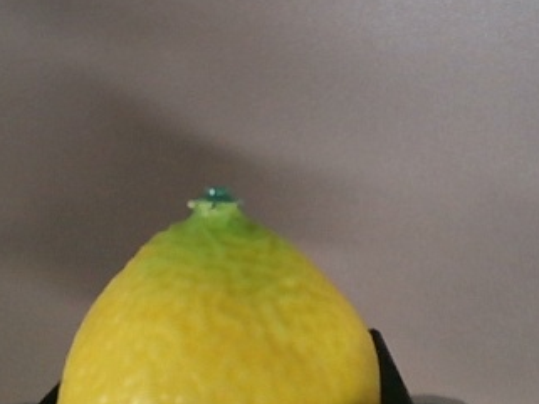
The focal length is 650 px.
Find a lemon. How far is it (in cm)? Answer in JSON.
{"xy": [220, 386], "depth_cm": 9.8}
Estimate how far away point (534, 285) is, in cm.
24.5
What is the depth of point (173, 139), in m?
0.231
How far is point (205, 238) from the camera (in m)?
0.124
